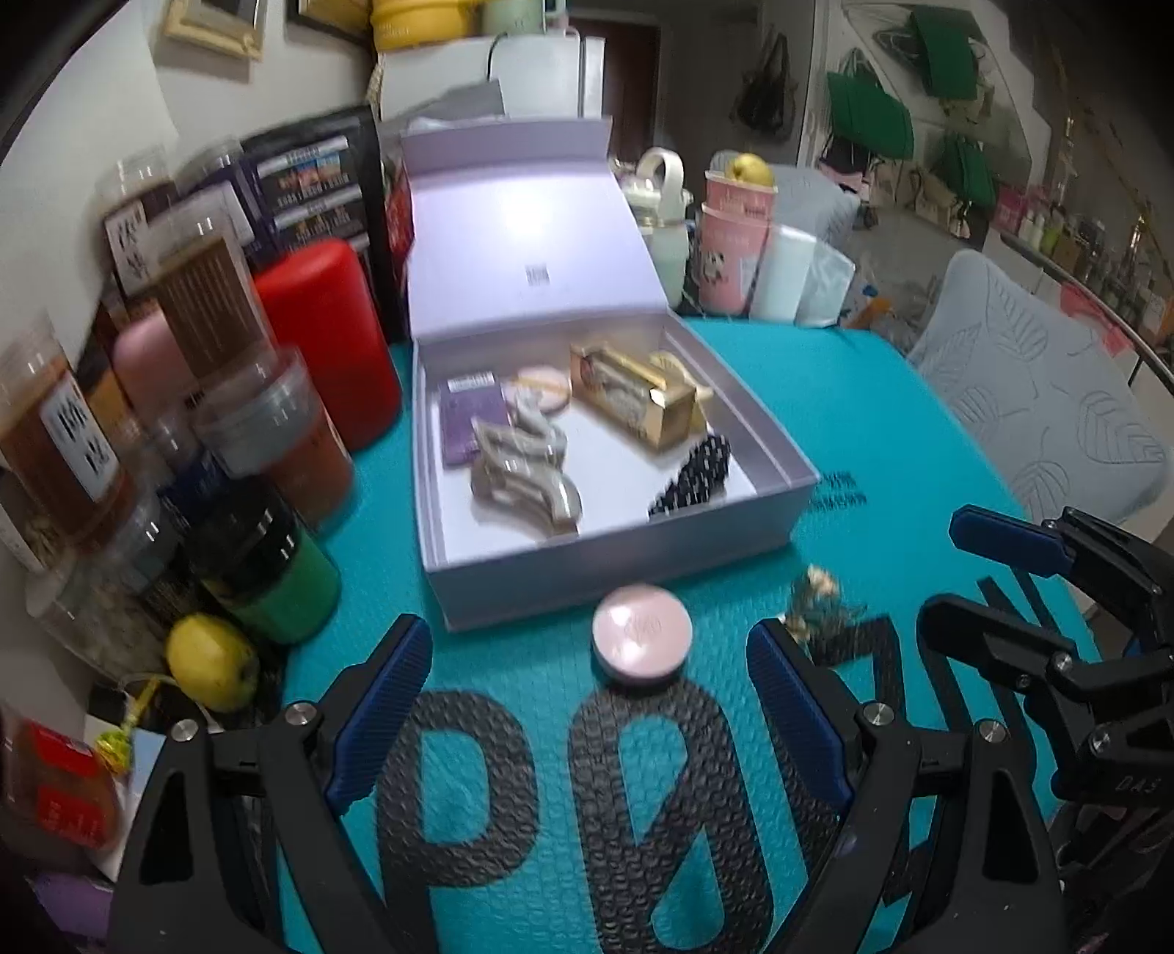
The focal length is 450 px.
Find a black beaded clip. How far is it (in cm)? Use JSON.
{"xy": [694, 477], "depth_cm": 28.2}
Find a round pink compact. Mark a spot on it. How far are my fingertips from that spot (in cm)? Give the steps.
Where the fingertips would meet: pixel (583, 613), depth: about 13.1 cm
Round pink compact: pixel (643, 635), depth: about 21.2 cm
Forward = object depth - fingertip depth = 21.2 - 13.1 = 8.1 cm
Right of the fingertips: about 2.9 cm
Down from the fingertips: about 3.3 cm
Distance = sqrt(forward^2 + right^2 + down^2) = sqrt(8.1^2 + 2.9^2 + 3.3^2) = 9.2 cm
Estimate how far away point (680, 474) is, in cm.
29.3
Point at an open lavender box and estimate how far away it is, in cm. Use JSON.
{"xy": [624, 574], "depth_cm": 23.9}
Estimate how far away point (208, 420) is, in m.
0.192
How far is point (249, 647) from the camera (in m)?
0.189
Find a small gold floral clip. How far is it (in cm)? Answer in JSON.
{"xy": [815, 599], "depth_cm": 21.6}
